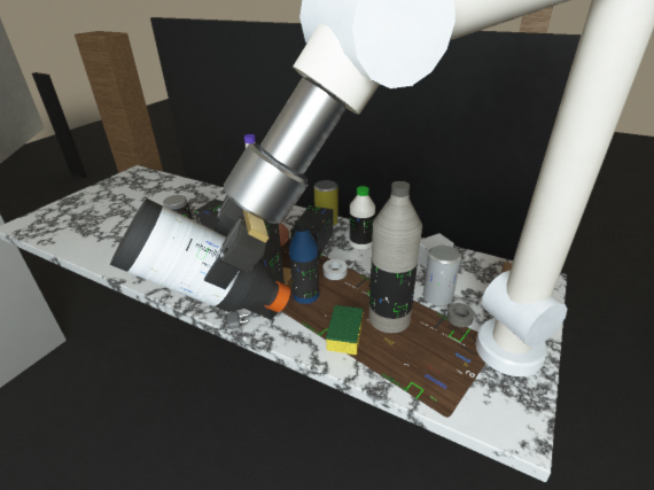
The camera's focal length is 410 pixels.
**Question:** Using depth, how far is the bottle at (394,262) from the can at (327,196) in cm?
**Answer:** 42.9 cm.

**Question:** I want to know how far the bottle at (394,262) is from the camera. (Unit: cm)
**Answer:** 73.5 cm.

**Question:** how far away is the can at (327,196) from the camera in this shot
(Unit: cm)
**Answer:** 111.4 cm.

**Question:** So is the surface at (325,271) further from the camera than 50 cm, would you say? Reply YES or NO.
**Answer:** YES.

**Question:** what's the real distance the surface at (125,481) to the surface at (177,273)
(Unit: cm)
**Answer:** 148.7 cm.

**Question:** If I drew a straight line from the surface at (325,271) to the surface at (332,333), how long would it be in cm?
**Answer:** 22.0 cm.

